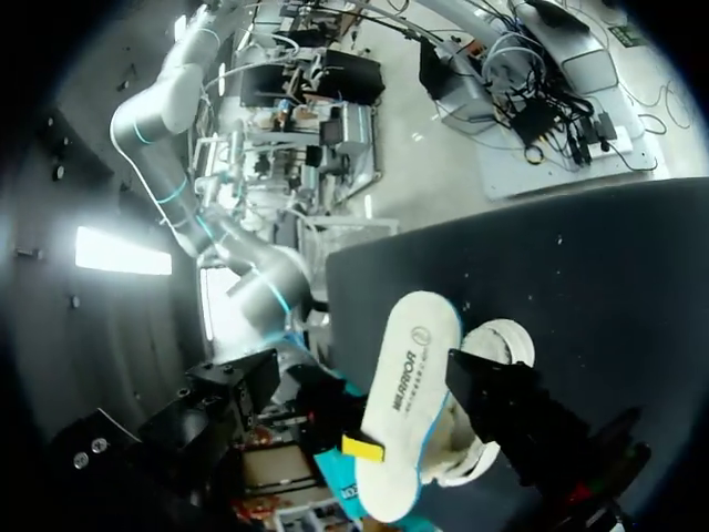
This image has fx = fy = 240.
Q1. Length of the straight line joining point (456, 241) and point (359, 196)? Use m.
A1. approximately 1.978 metres

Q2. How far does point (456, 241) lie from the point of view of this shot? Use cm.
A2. approximately 27.6 centimetres

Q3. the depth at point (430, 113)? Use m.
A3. approximately 1.164 metres

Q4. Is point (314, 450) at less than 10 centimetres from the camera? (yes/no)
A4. no

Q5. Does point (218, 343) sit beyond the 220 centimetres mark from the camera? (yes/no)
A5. yes

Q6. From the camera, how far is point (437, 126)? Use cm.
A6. approximately 114.3 centimetres

